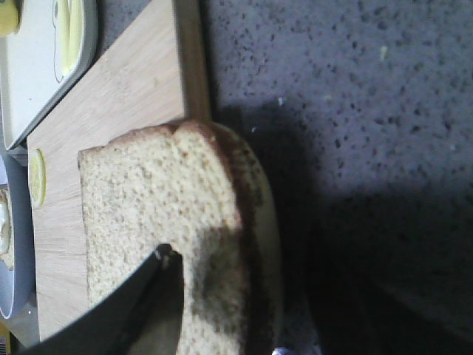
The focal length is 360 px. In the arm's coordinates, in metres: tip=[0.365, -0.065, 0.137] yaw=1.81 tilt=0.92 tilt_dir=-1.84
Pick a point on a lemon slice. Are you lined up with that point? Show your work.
Lemon slice: at (37, 171)
Spot straight below the gripper: (243, 268)
Offset right in the picture ≈ -0.317 m
Offset up in the picture ≈ 0.043 m
Picture right, in the arm's axes = (cos(yaw), sin(yaw)) = (cos(1.81), sin(1.81)) = (-0.237, 0.972)
Picture up, in the arm's axes = (-sin(yaw), cos(yaw)) = (-0.972, -0.237)
Move = offset right × picture right + offset up × picture up = -0.317 × (-0.237, 0.972) + 0.043 × (-0.972, -0.237) = (0.033, -0.318) m
Goal = tip + move = (0.365, -0.065) + (0.033, -0.318) = (0.398, -0.383) m
Length of the move = √(0.033² + (-0.318)²) = 0.320 m
Lined up (within 0.02 m)? 0.320 ≥ 0.02, so no
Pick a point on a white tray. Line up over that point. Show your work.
White tray: at (33, 84)
Spot straight below the gripper: (243, 268)
Offset right in the picture ≈ -0.398 m
Offset up in the picture ≈ 0.152 m
Picture right, in the arm's axes = (cos(yaw), sin(yaw)) = (cos(1.81), sin(1.81)) = (-0.237, 0.972)
Picture up, in the arm's axes = (-sin(yaw), cos(yaw)) = (-0.972, -0.237)
Move = offset right × picture right + offset up × picture up = -0.398 × (-0.237, 0.972) + 0.152 × (-0.972, -0.237) = (-0.053, -0.423) m
Goal = tip + move = (0.365, -0.065) + (-0.053, -0.423) = (0.312, -0.488) m
Length of the move = √((-0.053)² + (-0.423)²) = 0.426 m
Lined up already (within 0.02 m)? 0.426 ≥ 0.02, so no
